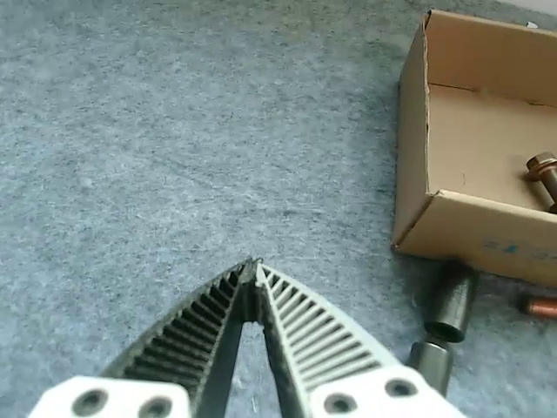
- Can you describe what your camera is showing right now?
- My open-ribbed gripper fingers are over a mottled grey-blue surface, with an open cardboard box holding a metal bolt-like part on the right and some dark and copper-coloured cylindrical parts lying near it.
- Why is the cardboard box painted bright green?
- It's actually plain brown.
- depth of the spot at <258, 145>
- approx. 24.5cm
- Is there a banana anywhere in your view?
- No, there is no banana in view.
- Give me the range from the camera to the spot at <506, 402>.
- approx. 17.1cm
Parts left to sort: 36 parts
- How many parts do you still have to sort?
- 36 parts
